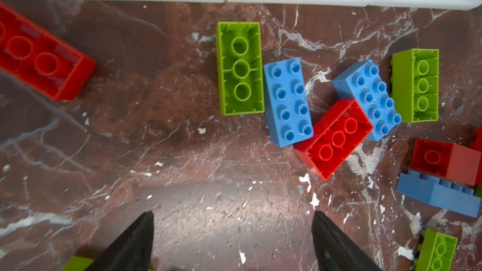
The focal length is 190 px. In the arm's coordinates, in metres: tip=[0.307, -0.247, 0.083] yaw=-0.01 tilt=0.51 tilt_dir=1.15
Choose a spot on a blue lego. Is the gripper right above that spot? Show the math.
Blue lego: pixel (286, 102)
Going straight down, the gripper lands at: (211, 176)
Gap right in the image ≈ 0.059 m
Gap up in the image ≈ 0.059 m
Image right, in the arm's axes = (cos(yaw), sin(yaw)) = (cos(-0.01), sin(-0.01)) = (1.000, -0.010)
Image up, in the arm's axes = (-sin(yaw), cos(yaw)) = (0.010, 1.000)
Move = gap right × image right + gap up × image up = 0.059 × (1.000, -0.010) + 0.059 × (0.010, 1.000) = (0.060, 0.058) m
Target = tip + move = (0.307, -0.247) + (0.060, 0.058) = (0.367, -0.189) m
Length of the move = √(0.060² + 0.058²) = 0.083 m
Lined up (within 0.02 m)? 0.083 ≥ 0.02, so no
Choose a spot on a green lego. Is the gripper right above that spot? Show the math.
Green lego: pixel (237, 36)
Going straight down, the gripper lands at: (211, 176)
Gap right in the image ≈ 0.018 m
Gap up in the image ≈ 0.104 m
Image right, in the arm's axes = (cos(yaw), sin(yaw)) = (cos(-0.01), sin(-0.01)) = (1.000, -0.010)
Image up, in the arm's axes = (-sin(yaw), cos(yaw)) = (0.010, 1.000)
Move = gap right × image right + gap up × image up = 0.018 × (1.000, -0.010) + 0.104 × (0.010, 1.000) = (0.019, 0.104) m
Target = tip + move = (0.307, -0.247) + (0.019, 0.104) = (0.326, -0.143) m
Length of the move = √(0.019² + 0.104²) = 0.106 m
Lined up (within 0.02 m)? 0.106 ≥ 0.02, so no
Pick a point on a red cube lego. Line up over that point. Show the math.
Red cube lego: pixel (343, 127)
Going straight down, the gripper lands at: (211, 176)
Gap right in the image ≈ 0.115 m
Gap up in the image ≈ 0.038 m
Image right, in the arm's axes = (cos(yaw), sin(yaw)) = (cos(-0.01), sin(-0.01)) = (1.000, -0.010)
Image up, in the arm's axes = (-sin(yaw), cos(yaw)) = (0.010, 1.000)
Move = gap right × image right + gap up × image up = 0.115 × (1.000, -0.010) + 0.038 × (0.010, 1.000) = (0.115, 0.037) m
Target = tip + move = (0.307, -0.247) + (0.115, 0.037) = (0.422, -0.210) m
Length of the move = √(0.115² + 0.037²) = 0.121 m
Already lined up (within 0.02 m)? 0.121 ≥ 0.02, so no
